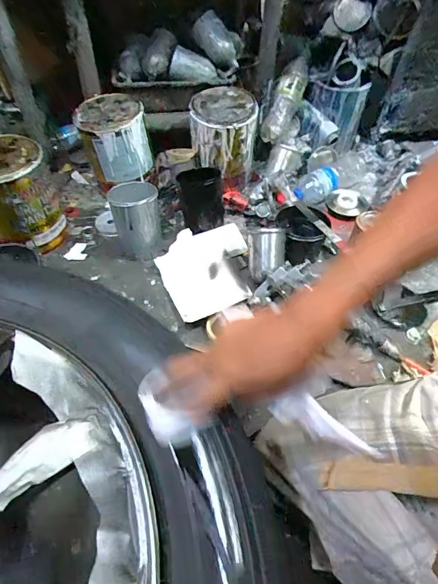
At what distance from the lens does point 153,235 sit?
86.3 cm

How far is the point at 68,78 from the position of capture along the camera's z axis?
3.528 ft

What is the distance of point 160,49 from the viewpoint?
0.95 meters

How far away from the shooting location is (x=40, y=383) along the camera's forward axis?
16.45 inches

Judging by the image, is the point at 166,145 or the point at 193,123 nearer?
the point at 193,123

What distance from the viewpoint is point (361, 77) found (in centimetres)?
105.9

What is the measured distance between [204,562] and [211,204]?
31.71 inches

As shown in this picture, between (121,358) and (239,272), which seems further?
(239,272)

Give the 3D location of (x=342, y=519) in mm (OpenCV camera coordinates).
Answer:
(123, 226, 392)

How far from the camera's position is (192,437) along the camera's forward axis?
0.37 m

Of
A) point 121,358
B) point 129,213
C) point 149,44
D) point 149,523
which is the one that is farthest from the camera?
point 149,44

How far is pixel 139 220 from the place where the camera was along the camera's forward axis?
2.706 feet

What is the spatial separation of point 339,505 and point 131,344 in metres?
0.27

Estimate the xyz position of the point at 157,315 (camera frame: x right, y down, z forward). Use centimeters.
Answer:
(-12.4, 4.8, 79.5)

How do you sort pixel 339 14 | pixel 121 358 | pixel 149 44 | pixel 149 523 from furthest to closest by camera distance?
1. pixel 339 14
2. pixel 149 44
3. pixel 121 358
4. pixel 149 523

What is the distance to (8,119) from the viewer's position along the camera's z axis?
0.97 meters

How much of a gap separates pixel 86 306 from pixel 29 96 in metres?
0.85

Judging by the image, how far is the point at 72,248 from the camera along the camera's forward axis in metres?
0.90

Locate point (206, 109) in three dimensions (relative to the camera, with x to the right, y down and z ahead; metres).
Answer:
(-0.031, -0.440, 0.950)

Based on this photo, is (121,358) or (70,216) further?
(70,216)

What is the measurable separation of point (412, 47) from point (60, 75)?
36.34 inches

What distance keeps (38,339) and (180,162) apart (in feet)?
2.18

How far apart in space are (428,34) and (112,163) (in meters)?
0.86
